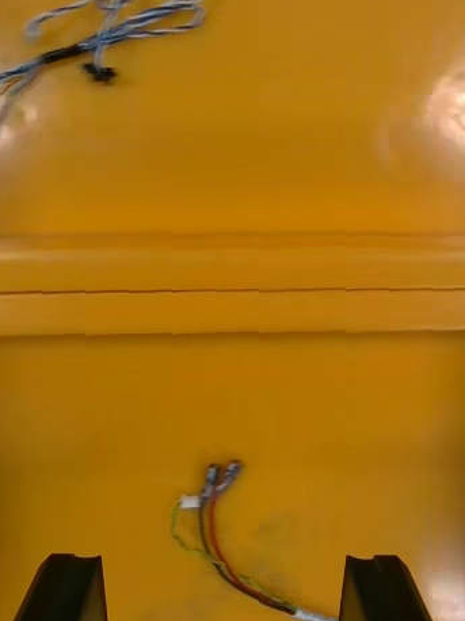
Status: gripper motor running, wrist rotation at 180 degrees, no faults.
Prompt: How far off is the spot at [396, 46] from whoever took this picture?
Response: Roughly 242 mm.

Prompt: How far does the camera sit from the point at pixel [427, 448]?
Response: That's 272 mm.

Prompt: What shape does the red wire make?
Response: The red wire makes a gentle curve.

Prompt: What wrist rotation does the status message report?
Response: The wrist rotation is reported as 180 degrees.

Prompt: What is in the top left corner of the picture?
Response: It is a bundle of thin wires with a small black connector.

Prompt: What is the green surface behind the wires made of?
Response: The surface is yellow-orange, not green; its material isn't clear.

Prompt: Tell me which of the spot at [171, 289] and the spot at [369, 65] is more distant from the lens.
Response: The spot at [369, 65] is more distant.

